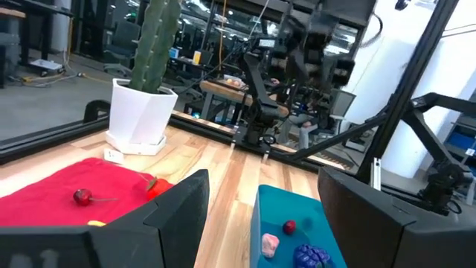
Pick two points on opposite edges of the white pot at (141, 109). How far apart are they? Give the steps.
True size ≈ 11.9 cm
Edges: (110, 114), (167, 122)
Size in pixels = √((167 − 110)² + (122 − 114)²) = 58 px
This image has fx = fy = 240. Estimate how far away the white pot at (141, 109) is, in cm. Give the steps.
Depth = focal length × true size / size in pixels = 240 × 11.9 / 58 = 49.2 cm
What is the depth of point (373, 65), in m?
4.178
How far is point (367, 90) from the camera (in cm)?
411.5
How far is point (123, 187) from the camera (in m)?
0.402
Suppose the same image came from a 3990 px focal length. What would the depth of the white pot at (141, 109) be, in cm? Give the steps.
Depth = focal length × true size / size in pixels = 3990 × 11.9 / 58 = 818.6 cm
